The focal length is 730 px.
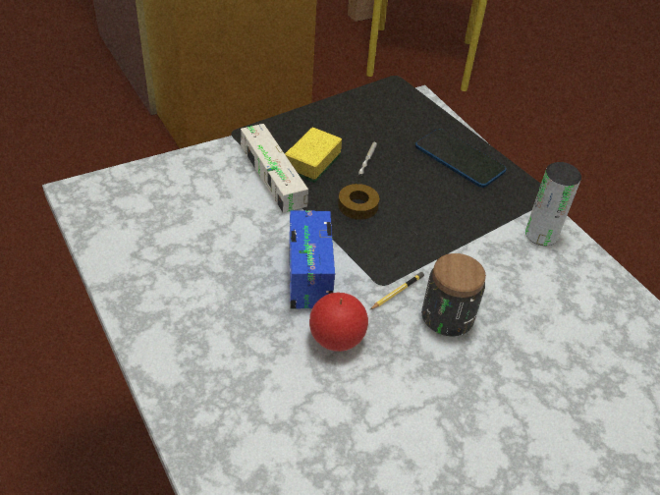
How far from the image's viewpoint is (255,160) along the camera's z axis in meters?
1.222

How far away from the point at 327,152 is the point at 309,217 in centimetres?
20.3

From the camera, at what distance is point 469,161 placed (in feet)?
4.193

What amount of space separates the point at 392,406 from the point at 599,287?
397 millimetres

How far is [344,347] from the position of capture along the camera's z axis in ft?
3.117

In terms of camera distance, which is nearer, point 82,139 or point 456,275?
point 456,275

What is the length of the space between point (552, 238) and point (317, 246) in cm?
38.5

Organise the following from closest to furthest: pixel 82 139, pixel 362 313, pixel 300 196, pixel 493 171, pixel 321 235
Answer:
pixel 362 313 → pixel 321 235 → pixel 300 196 → pixel 493 171 → pixel 82 139

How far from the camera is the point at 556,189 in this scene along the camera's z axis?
106.8 centimetres

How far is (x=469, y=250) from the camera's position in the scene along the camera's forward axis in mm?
1135

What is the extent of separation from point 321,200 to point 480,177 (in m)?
0.282

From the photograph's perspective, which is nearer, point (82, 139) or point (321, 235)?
point (321, 235)

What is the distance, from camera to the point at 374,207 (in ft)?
3.815

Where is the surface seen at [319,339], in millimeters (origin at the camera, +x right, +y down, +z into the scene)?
(-13, 119, 951)

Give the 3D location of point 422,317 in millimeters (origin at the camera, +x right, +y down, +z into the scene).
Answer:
(130, 99, 1024)

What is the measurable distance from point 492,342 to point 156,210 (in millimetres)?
550

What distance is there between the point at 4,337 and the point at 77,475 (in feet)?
1.528

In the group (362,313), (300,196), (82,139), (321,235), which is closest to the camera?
(362,313)

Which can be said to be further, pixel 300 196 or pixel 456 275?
pixel 300 196

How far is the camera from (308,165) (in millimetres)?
1203

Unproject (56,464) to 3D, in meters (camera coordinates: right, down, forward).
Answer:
(-0.617, 0.489, 1.685)

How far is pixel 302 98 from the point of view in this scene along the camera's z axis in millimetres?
2506

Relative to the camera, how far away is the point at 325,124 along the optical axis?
134.2cm
